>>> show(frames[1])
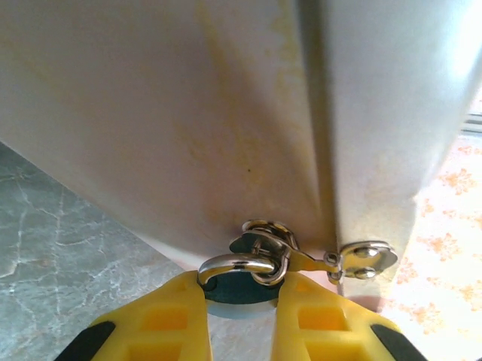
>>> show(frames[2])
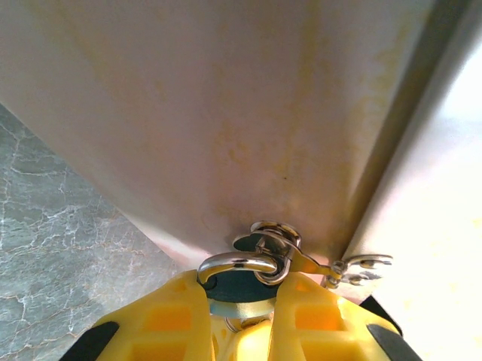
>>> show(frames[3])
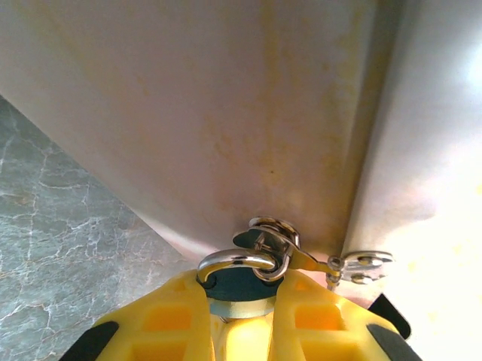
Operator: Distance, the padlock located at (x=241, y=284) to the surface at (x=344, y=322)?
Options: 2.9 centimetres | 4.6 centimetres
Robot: 2.9 centimetres
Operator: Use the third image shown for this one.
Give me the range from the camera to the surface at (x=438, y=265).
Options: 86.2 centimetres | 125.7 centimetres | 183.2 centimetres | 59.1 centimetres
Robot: 59.1 centimetres
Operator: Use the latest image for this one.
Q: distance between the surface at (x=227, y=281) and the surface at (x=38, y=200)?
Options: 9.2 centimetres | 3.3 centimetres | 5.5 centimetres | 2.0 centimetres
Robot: 9.2 centimetres
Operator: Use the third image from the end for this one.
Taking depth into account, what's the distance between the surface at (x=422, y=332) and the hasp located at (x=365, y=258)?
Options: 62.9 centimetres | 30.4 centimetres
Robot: 62.9 centimetres
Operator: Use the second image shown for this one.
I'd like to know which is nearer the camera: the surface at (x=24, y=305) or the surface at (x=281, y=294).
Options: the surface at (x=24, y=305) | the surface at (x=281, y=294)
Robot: the surface at (x=281, y=294)
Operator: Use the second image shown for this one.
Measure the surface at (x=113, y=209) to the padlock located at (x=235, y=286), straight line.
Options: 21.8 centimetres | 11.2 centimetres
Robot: 11.2 centimetres
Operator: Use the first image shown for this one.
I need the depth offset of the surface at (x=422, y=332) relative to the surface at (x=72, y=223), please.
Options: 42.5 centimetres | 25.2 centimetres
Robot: 42.5 centimetres
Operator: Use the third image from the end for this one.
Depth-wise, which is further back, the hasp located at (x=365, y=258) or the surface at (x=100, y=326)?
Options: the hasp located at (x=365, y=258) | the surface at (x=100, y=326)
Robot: the hasp located at (x=365, y=258)
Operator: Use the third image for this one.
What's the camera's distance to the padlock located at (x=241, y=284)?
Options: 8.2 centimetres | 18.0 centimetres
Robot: 8.2 centimetres
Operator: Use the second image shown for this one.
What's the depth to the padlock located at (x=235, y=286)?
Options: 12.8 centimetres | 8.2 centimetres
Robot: 8.2 centimetres
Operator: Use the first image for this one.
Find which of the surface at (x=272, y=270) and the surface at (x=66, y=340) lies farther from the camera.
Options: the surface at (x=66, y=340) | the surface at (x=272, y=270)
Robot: the surface at (x=66, y=340)
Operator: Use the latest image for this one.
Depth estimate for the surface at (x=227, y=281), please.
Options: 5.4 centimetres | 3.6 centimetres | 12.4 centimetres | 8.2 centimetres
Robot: 8.2 centimetres
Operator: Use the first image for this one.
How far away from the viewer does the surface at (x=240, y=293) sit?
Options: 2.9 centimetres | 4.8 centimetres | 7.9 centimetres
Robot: 7.9 centimetres
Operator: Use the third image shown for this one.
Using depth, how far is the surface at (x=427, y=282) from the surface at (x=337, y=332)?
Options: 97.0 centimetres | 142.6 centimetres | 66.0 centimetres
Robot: 66.0 centimetres
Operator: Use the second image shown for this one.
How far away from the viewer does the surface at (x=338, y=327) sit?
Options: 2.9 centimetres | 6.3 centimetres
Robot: 6.3 centimetres
